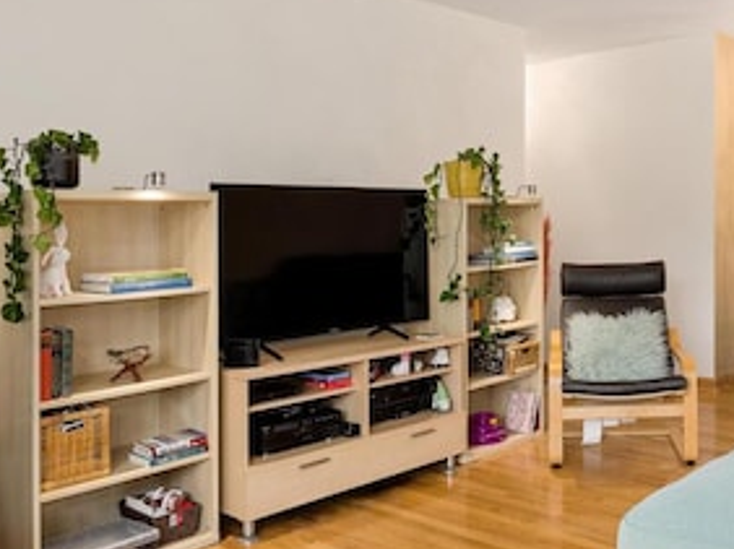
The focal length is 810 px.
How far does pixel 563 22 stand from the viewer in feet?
16.9

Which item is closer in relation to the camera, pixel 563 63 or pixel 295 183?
pixel 295 183

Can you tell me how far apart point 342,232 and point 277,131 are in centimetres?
71

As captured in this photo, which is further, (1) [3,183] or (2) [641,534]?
(1) [3,183]

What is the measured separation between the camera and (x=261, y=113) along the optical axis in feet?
13.4

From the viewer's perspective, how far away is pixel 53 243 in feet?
10.3

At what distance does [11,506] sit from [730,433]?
132 inches

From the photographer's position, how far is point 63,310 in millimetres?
3444

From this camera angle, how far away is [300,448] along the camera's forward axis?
140 inches

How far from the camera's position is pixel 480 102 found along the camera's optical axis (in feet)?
16.8

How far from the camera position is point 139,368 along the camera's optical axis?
3506mm

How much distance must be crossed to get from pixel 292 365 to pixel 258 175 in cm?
108

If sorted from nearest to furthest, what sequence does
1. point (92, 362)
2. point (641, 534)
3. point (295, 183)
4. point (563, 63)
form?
1. point (641, 534)
2. point (92, 362)
3. point (295, 183)
4. point (563, 63)

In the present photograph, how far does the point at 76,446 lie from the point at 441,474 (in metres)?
1.64

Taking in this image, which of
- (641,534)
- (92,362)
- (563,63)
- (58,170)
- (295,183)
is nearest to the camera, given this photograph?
(641,534)

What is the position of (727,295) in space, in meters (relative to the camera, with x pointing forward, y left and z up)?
(5.61, -2.65, -0.16)

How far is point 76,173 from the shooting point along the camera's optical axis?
3031mm

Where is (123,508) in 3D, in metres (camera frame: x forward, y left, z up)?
(3.48, 0.89, -0.89)

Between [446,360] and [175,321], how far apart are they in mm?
1251

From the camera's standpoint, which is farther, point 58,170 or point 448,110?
point 448,110

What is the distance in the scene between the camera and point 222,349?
3482 millimetres

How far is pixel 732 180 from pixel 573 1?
6.59 feet

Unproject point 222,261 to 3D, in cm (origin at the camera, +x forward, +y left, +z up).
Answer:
(342, 54, 6)
